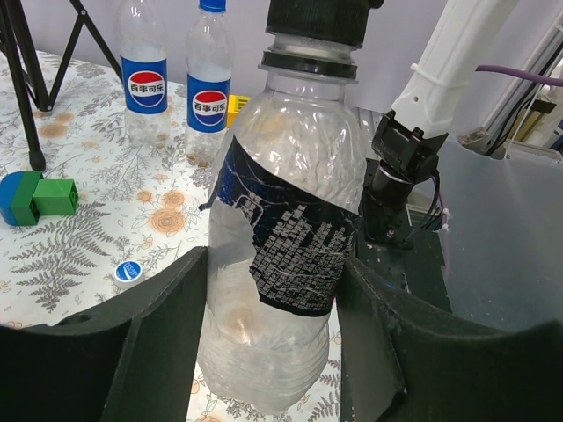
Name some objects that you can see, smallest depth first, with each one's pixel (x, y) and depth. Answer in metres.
white bottle cap: [127, 274]; 0.367 m
green toy block: [23, 207]; 0.385 m
green toy block: [51, 197]; 0.402 m
black tripod: [17, 45]; 0.477 m
yellow block: [236, 102]; 0.633 m

